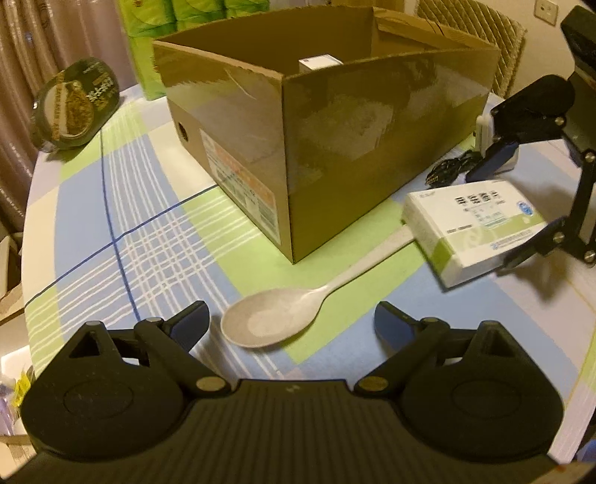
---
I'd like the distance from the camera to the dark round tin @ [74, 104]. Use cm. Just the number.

28.7

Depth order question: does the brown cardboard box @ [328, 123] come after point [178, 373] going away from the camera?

yes

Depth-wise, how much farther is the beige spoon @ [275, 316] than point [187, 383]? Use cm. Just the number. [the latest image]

10.0

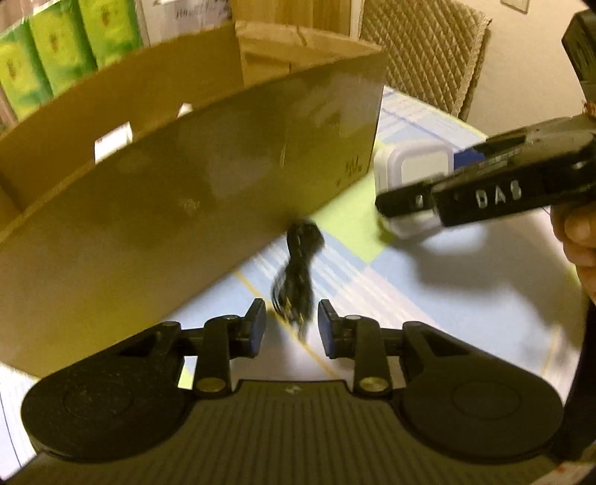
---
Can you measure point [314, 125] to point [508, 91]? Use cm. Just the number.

80.7

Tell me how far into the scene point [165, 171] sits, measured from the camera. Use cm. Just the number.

10.8

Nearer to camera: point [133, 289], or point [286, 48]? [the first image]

point [133, 289]

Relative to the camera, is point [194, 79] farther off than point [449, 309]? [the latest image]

yes

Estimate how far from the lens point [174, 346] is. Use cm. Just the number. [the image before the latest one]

7.6

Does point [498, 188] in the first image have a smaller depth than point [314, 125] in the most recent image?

no

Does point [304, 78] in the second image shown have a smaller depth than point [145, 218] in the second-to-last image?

yes

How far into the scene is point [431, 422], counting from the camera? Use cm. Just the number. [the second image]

4.4

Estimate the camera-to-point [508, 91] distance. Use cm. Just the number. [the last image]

54.1

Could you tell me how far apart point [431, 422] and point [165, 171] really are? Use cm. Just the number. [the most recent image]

12.5

